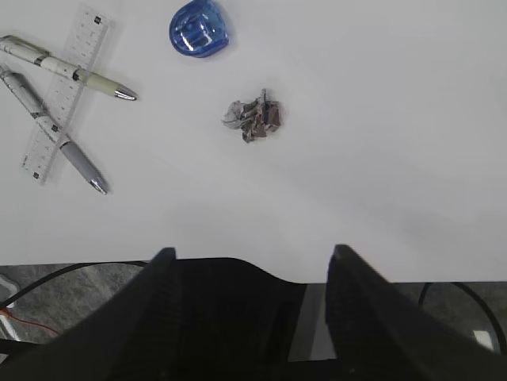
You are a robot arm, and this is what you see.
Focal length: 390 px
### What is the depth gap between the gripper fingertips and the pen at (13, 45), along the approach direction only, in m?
About 0.259 metres

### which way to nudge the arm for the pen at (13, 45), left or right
Left

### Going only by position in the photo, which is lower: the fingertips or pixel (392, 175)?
The fingertips

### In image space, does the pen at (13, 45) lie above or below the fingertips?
Above

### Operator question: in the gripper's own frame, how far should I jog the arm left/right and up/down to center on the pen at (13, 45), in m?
Left by 0.200 metres, then up by 0.036 metres

